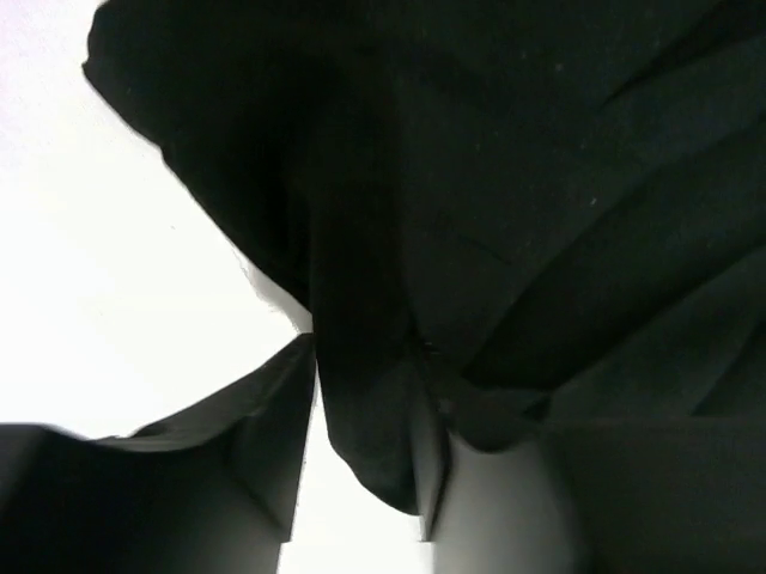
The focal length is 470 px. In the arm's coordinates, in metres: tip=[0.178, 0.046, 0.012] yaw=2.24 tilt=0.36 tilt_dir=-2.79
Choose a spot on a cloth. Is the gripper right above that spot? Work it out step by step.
Cloth: at (517, 185)
Where the gripper would land: (363, 337)
Offset right in the picture ≈ 0.045 m
Offset up in the picture ≈ 0.049 m
Picture right, in the arm's axes = (cos(yaw), sin(yaw)) = (cos(2.24), sin(2.24)) = (-0.620, 0.784)
Picture up, in the arm's axes = (-sin(yaw), cos(yaw)) = (-0.784, -0.620)
Move = offset right × picture right + offset up × picture up = 0.045 × (-0.620, 0.784) + 0.049 × (-0.784, -0.620) = (-0.066, 0.005) m
New position = tip + move = (0.178, 0.046) + (-0.066, 0.005) = (0.112, 0.051) m
Distance to move = √((-0.066)² + 0.005²) = 0.066 m
Lined up (within 0.02 m)? 0.066 ≥ 0.02, so no
